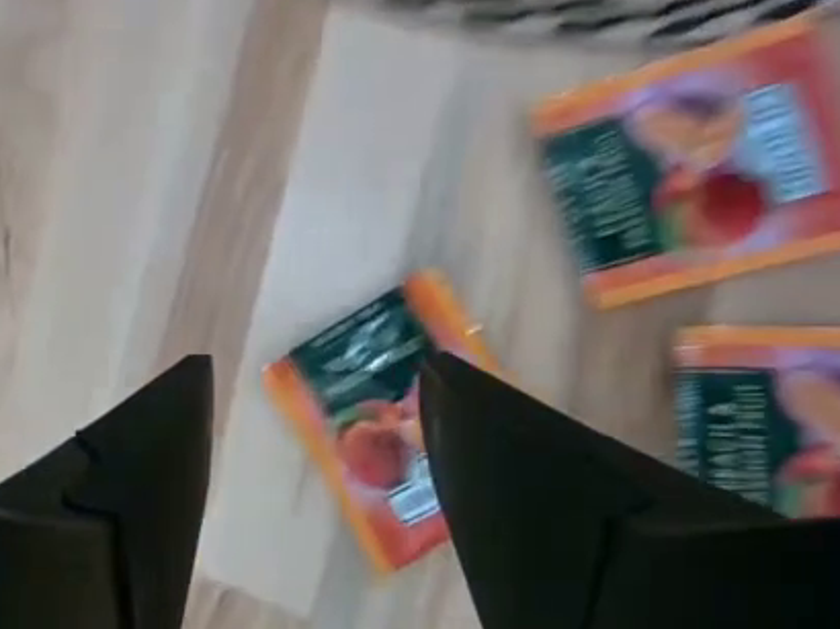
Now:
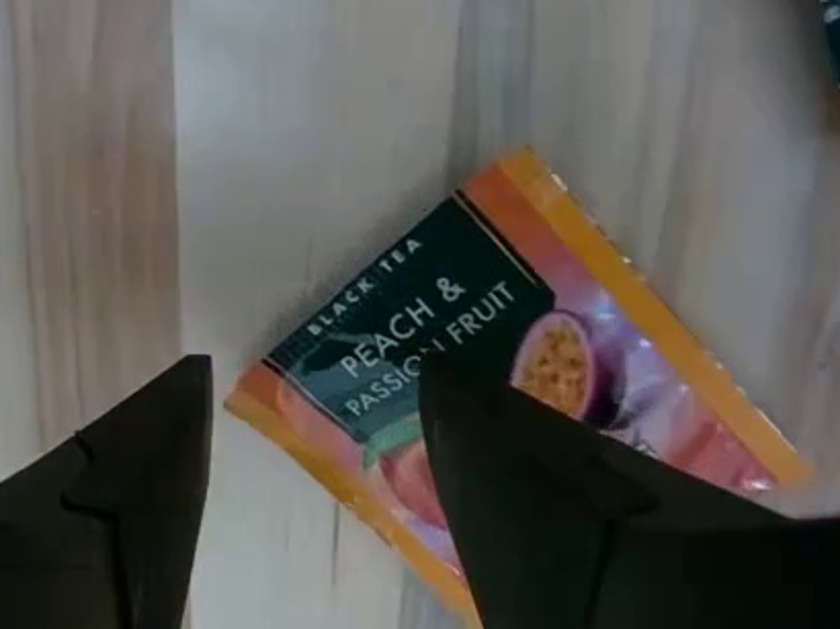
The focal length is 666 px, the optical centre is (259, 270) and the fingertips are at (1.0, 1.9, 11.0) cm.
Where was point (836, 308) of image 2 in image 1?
[588, 391]
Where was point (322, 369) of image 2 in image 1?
[315, 368]
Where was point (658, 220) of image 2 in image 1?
[503, 328]
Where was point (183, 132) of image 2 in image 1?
[277, 236]
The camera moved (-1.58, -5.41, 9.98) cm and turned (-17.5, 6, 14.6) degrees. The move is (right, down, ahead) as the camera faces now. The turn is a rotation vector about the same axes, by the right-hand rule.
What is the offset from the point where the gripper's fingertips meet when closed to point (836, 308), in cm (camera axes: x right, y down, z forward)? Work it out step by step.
In image 1: (588, 391)
Lens distortion: small
Corrected for the turn = (588, 391) rotated by (17.5, -6, -14.6) degrees = (502, 112)
Parallax in x = 502 − 836 = -334 px
Pixels from centre = 502 − 259 = 243 px
Depth = (focal length × move right − pixels from centre × move ahead) ÷ parallax = (666 × (-1.58) − 243 × 9.98) ÷ (-334) = (-1052.28 − 2425.14) ÷ (-334) = -3477.42 ÷ (-334) = 10.4 cm
Right of the camera ≈ 9.2 cm
Down from the camera ≈ 0.6 cm
Offset = (right, down, depth) − fingertips = (9.2, 0.6, 10.4) − (1.0, 1.9, 11.0) = (8.2, -1.3, -0.6) cm
Would closing now pinch that exact spot? no
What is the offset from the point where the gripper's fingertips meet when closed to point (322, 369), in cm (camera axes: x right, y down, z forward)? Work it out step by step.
In image 1: (315, 368)
Lens distortion: small
Corrected for the turn = (315, 368) rotated by (17.5, -6, -14.6) degrees = (242, 157)
Parallax in y = 157 − 369 = -212 px
Pixels from centre = 157 − 270 = -113 px
Depth = (focal length × move down − pixels from centre × move ahead) ÷ parallax = (666 × (-5.41) − (-113) × 9.98) ÷ (-212) = (-3603.06 − (-1127.74)) ÷ (-212) = -2475.32 ÷ (-212) = 11.7 cm
Right of the camera = (x − centre x) × depth ÷ focal length = (322 − 259) × 11.7 ÷ 666 = 1.1 cm
Down from the camera = (y − centre y) × depth ÷ focal length = (369 − 270) × 11.7 ÷ 666 = 1.7 cm
Offset = (right, down, depth) − fingertips = (1.1, 1.7, 11.7) − (1.0, 1.9, 11.0) = (0.1, -0.2, 0.7) cm
Would closing now pinch that exact spot? maybe
